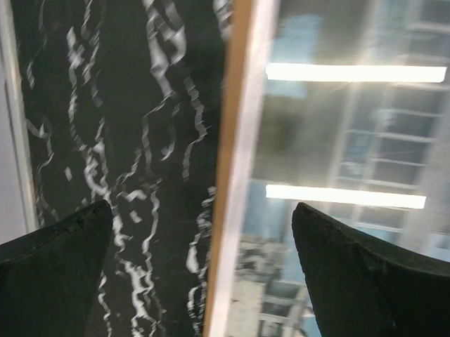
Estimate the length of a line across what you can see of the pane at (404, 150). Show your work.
True size ≈ 3.3 cm
Edges: (379, 147), (424, 153)
Size in the image = √((424 - 379)² + (153 - 147)²) = 45 px
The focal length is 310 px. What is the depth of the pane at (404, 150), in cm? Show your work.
Depth = focal length × true size / size in the image = 310 × 3.3 / 45 = 22.7 cm
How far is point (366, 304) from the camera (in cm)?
8.1
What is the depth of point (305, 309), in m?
0.269
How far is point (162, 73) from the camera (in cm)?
23.0
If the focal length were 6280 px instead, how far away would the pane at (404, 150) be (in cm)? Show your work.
Depth = focal length × true size / size in the image = 6280 × 3.3 / 45 = 460.5 cm
